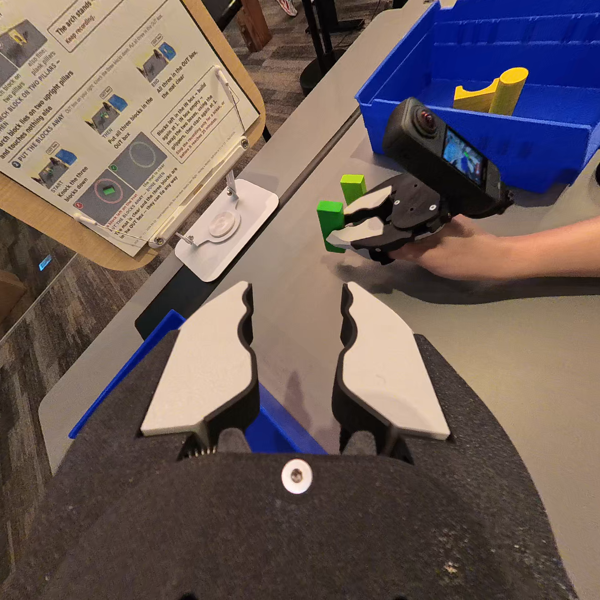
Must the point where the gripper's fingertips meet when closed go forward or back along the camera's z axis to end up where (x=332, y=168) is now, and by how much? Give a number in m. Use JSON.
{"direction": "forward", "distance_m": 0.338}

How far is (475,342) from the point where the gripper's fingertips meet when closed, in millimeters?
261

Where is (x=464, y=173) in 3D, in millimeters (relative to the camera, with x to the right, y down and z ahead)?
(130, -99, 198)

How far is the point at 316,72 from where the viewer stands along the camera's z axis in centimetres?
177.9

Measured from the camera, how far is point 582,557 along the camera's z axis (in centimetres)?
21.0

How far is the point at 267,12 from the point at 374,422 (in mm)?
4037

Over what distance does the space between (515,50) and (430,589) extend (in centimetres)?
61.2

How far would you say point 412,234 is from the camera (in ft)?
0.804

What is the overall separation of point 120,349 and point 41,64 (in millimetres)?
434

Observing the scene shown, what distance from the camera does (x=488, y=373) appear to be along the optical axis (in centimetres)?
27.9

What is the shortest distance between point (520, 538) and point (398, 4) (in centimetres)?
145.1

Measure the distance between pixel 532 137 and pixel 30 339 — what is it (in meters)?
3.065

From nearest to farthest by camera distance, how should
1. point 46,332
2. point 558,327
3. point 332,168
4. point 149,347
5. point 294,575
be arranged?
point 294,575
point 558,327
point 149,347
point 332,168
point 46,332

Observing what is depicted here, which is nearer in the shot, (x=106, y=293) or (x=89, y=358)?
(x=89, y=358)

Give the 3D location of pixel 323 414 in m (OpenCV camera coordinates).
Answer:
(0.030, 0.148, 0.325)

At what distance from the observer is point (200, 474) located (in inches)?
1.94

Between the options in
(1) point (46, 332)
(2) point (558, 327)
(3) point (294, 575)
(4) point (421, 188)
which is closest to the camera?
(3) point (294, 575)

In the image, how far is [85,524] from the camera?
45 mm

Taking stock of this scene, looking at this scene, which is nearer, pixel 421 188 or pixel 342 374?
pixel 342 374

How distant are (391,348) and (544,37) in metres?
0.555

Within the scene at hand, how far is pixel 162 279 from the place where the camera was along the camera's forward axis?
0.543m

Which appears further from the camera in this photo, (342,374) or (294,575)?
(342,374)

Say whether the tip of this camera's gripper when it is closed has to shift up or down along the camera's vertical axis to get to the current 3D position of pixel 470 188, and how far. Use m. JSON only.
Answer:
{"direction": "up", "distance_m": 0.083}

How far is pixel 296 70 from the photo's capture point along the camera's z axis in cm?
203.1

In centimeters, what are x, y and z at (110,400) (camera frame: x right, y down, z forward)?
(-5.0, 2.7, 6.7)

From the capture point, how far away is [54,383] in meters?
1.719

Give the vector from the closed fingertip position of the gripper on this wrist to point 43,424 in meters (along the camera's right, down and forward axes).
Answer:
(-0.516, 0.258, 0.363)
